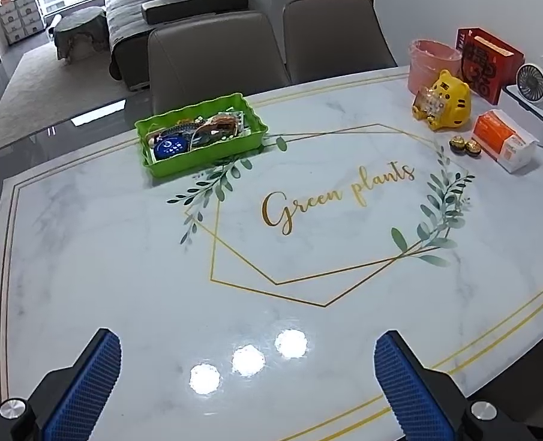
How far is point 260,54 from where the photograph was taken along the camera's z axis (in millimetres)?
1044

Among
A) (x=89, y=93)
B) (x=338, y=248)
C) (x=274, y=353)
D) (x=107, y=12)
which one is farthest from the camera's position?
(x=107, y=12)

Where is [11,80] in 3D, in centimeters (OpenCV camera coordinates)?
(-286.8, -162.2, 316.1)

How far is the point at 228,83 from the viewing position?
1.040m

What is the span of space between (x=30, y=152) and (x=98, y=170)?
2.031m

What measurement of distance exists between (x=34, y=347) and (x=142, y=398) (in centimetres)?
20.2

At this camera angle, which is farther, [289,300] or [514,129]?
[514,129]

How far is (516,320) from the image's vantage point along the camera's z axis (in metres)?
0.453

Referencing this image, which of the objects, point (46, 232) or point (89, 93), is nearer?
point (46, 232)

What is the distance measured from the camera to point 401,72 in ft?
3.148

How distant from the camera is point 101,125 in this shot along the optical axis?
7.561 ft

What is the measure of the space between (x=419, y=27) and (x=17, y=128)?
2.824 meters

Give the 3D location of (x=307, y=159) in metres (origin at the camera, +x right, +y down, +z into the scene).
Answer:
(0.069, -0.116, 0.700)

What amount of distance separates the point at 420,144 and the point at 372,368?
496 mm

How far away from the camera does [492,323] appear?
45.4 centimetres

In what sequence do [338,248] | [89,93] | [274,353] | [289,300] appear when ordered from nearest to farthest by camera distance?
[274,353], [289,300], [338,248], [89,93]

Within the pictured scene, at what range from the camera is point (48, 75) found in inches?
117.89

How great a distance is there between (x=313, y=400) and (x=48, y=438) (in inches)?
15.45

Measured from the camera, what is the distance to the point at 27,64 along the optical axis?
3.415 meters

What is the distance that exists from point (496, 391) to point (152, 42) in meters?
1.275

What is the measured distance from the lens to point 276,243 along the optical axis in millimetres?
569

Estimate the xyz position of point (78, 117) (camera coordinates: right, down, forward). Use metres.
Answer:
(-1.412, -0.785, 2.398)

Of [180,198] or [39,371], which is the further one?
[180,198]
